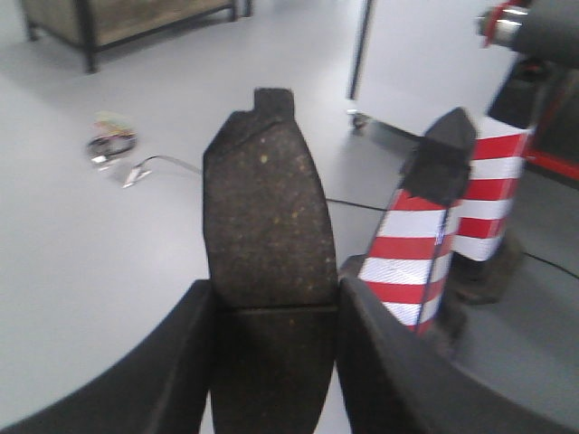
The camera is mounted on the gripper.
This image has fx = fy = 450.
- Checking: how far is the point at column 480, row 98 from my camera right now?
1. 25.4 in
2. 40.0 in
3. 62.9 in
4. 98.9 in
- 3. 62.9 in
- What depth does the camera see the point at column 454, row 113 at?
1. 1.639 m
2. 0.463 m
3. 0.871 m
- 3. 0.871 m
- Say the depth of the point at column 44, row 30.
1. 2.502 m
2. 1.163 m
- 1. 2.502 m
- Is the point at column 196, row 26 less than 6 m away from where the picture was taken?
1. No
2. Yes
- 2. Yes
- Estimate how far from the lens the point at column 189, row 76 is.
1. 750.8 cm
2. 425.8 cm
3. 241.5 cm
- 3. 241.5 cm
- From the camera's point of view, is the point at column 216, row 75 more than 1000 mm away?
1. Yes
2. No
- 1. Yes
